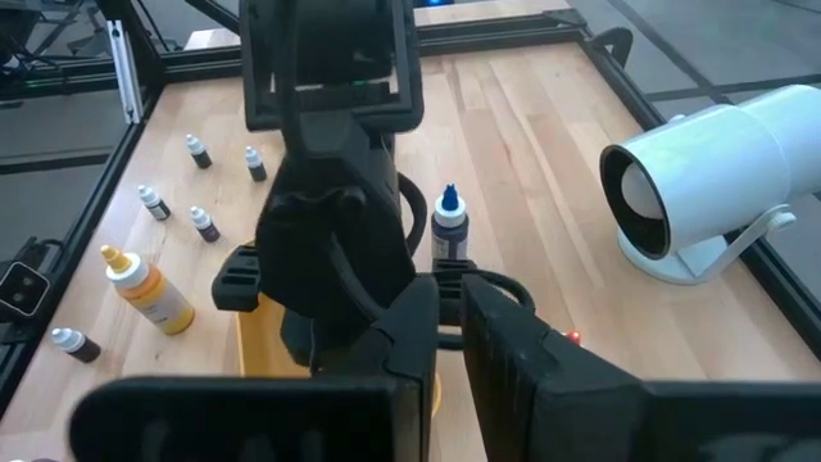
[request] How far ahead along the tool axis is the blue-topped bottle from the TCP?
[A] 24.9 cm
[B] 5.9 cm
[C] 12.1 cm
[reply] [A]
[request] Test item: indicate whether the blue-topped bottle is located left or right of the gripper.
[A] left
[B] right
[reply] [B]
